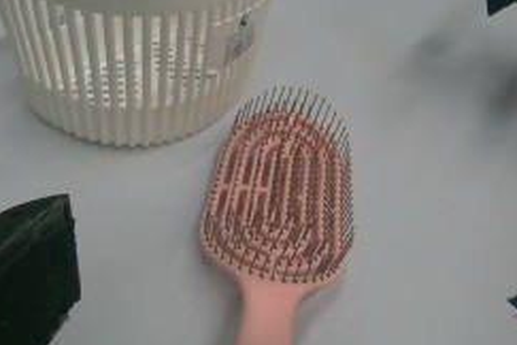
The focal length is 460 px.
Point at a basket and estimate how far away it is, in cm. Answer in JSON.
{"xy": [128, 54], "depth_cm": 21.1}
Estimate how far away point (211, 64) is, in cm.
24.1
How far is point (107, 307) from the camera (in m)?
0.197
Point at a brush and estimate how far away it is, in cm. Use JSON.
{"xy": [277, 190], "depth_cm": 24.7}
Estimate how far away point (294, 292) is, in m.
0.193
